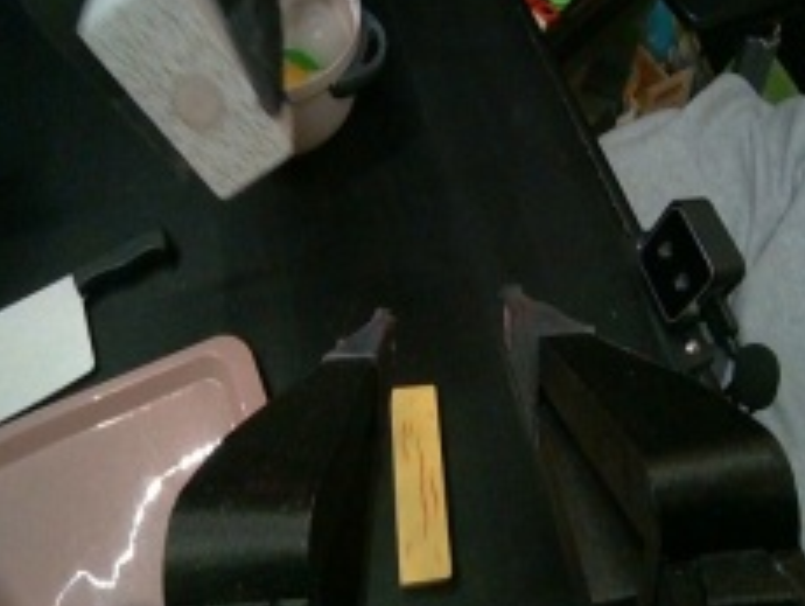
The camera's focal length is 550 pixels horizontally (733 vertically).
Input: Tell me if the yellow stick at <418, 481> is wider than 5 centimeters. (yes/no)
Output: No
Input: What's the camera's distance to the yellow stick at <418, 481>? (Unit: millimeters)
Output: It's about 283 millimeters away.
